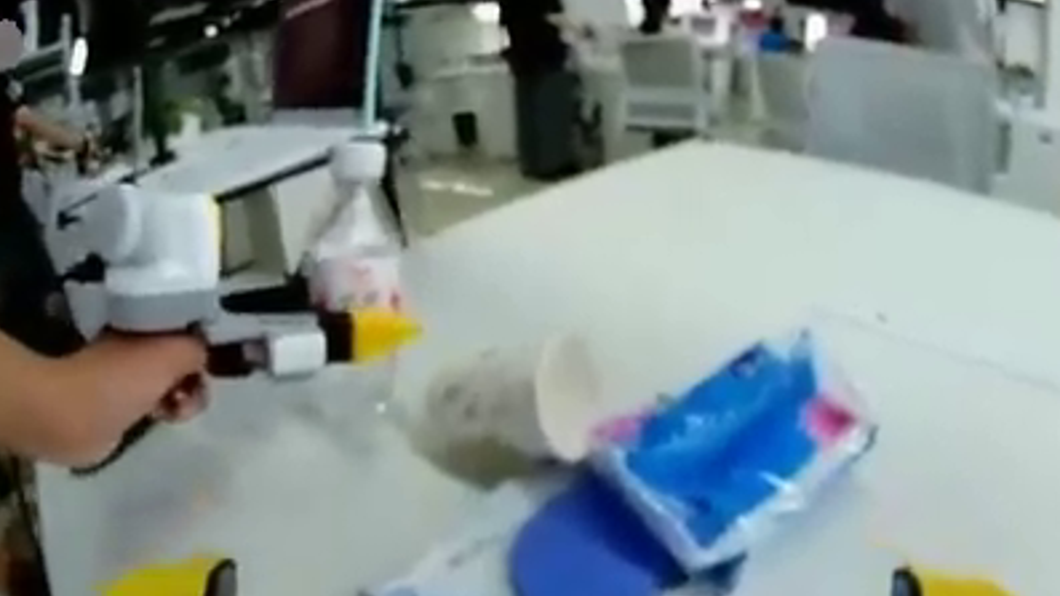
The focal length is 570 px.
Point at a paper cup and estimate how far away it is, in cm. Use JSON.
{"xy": [524, 399], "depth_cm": 27.4}
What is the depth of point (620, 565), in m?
0.237
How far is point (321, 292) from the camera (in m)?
0.322
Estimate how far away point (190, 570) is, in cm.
8.3
